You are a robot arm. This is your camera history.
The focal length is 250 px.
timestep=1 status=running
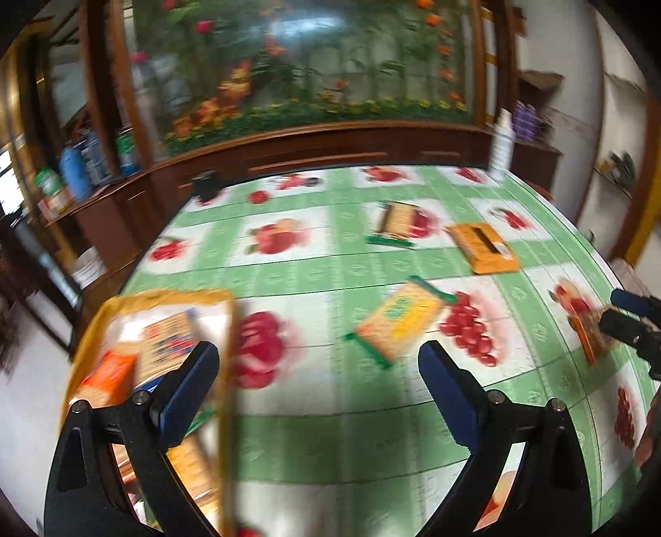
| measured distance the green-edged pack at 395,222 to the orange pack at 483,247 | 4.9 in |
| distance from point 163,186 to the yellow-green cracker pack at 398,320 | 54.0 in |
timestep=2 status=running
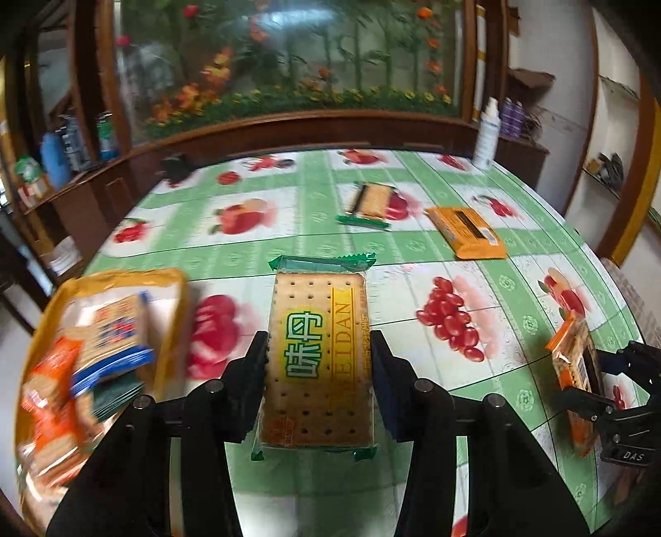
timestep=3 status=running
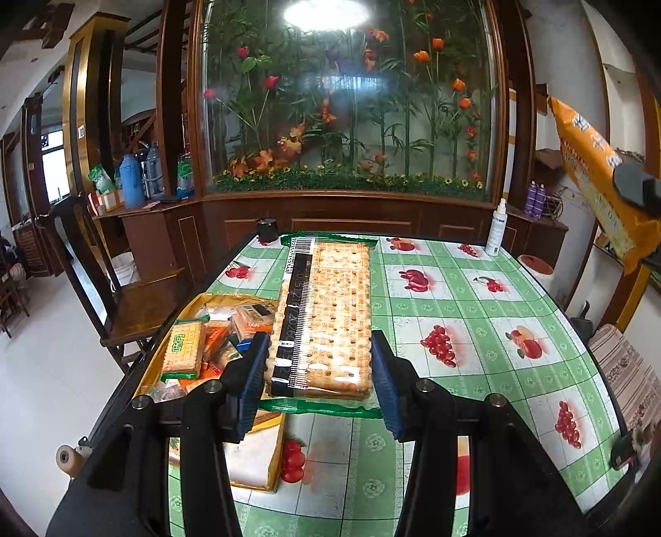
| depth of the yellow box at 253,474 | 7.8 in |
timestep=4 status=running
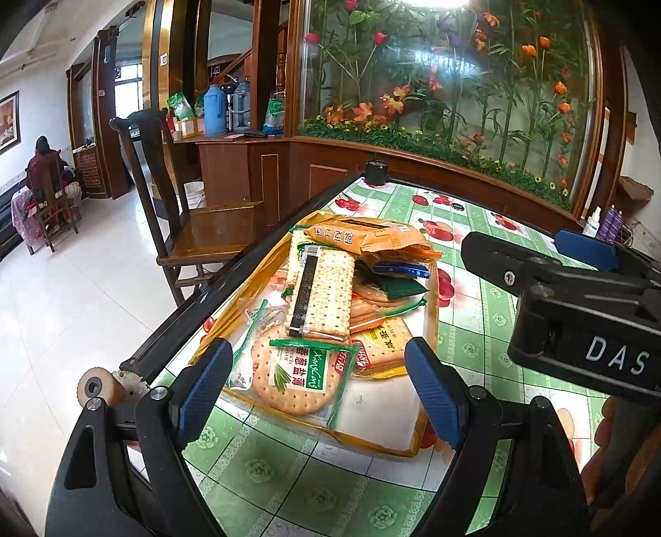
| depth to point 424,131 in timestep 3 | 46.5 in |
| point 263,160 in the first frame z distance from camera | 43.7 in |
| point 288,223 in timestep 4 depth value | 16.3 in |
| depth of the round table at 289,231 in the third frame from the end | 11.7 in |
